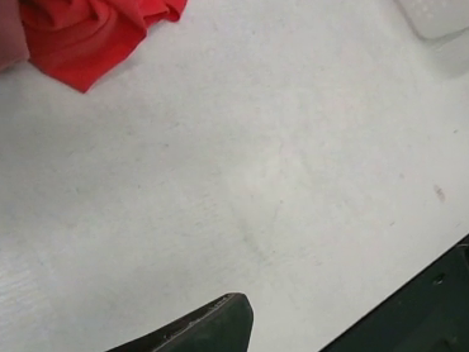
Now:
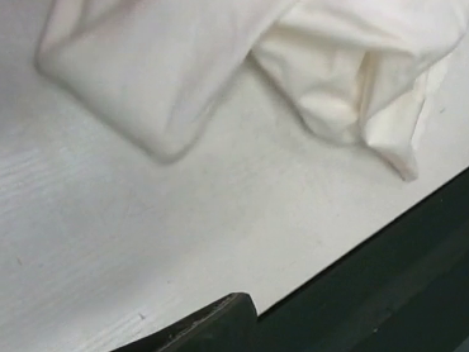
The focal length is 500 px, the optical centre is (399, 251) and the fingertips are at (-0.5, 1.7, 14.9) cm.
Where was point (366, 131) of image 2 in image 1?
[325, 242]
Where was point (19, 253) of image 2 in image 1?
out of view
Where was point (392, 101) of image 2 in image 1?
[346, 216]
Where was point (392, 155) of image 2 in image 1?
[350, 263]
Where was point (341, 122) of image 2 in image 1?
[302, 236]
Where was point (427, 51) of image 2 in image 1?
[371, 171]
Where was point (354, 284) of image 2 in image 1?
out of view
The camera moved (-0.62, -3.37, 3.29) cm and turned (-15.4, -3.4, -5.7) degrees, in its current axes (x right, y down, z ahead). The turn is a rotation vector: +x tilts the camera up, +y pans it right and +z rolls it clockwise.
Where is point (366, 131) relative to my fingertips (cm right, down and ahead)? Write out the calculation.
In image 1: (325, 242)
Lens distortion: small
Without the rotation = (325, 242) rotated by (15.4, 3.4, 5.7) degrees = (361, 98)
Shift in y = 98 - 131 = -33 px
Pixels from centre = 98 - 251 = -153 px
Depth = (focal length * move down - pixels from centre * move ahead) / shift = (500 * (-3.37) - (-153) * 3.29) / (-33) = (-1685 - (-503.37)) / (-33) = -1181.63 / (-33) = 35.8 cm
Right of the camera = (x - centre x) * depth / focal length = (366 - 399) * 35.8 / 500 = -2.4 cm
Down from the camera = (y - centre y) * depth / focal length = (131 - 251) * 35.8 / 500 = -8.6 cm
Offset = (right, down, depth) - fingertips = (-2.4, -8.6, 35.8) - (-0.5, 1.7, 14.9) = (-1.9, -10.3, 20.9) cm
If I closed now, would that point be between the fingertips? no
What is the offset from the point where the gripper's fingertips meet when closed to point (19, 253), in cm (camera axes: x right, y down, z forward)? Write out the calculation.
In image 1: out of view, so can't triangulate
Depth by eye ~ 25.6 cm
Right of the camera ~ -19.7 cm
Down from the camera ~ 0.1 cm
Offset = (right, down, depth) - fingertips = (-19.7, 0.1, 25.6) - (-0.5, 1.7, 14.9) = (-19.2, -1.6, 10.7) cm
If I closed now, would that point be between the fingertips? no
